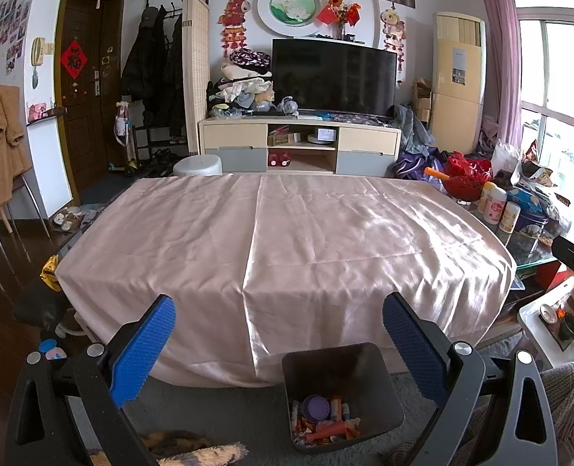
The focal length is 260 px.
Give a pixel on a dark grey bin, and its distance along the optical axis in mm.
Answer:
(342,376), 506 mm

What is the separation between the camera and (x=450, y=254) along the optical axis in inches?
17.66

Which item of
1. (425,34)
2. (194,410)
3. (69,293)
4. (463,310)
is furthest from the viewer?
(425,34)

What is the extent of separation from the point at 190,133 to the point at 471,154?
2.227 metres

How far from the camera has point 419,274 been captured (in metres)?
0.402

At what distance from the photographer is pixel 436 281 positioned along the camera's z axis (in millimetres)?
389

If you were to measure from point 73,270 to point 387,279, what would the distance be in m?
0.570

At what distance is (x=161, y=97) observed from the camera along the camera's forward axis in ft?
5.665

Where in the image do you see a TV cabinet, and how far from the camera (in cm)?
[301, 148], 177.5 cm

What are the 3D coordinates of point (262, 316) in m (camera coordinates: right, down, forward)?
(-0.037, 0.133, 0.389)

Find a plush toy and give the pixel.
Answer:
(206, 463)

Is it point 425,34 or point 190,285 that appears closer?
point 190,285

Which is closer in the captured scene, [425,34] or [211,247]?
[211,247]

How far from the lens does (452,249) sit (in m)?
0.465

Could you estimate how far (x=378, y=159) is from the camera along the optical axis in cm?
176.4

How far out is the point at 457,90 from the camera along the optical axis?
1520mm

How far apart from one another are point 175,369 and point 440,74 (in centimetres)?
248.1

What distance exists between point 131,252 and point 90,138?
85.87 inches

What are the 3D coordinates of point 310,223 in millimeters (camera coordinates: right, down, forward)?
(51, -21, 547)

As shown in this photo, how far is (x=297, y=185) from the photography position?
0.736 metres
